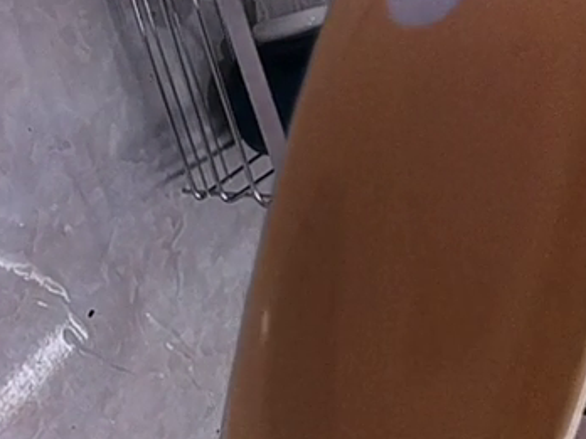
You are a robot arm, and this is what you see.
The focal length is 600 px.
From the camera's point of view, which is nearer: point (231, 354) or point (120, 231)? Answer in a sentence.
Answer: Comparing point (231, 354) with point (120, 231), the nearer to the camera is point (120, 231).
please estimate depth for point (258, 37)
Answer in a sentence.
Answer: The scene depth at point (258, 37) is 445 mm.
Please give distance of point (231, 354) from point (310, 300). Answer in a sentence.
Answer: The 3D distance between point (231, 354) and point (310, 300) comes to 411 mm.
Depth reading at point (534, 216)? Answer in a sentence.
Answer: The picture puts point (534, 216) at a depth of 54 mm.
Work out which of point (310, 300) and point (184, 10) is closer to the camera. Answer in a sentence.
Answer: Comparing point (310, 300) and point (184, 10), the smaller distance from the camera belongs to point (310, 300).
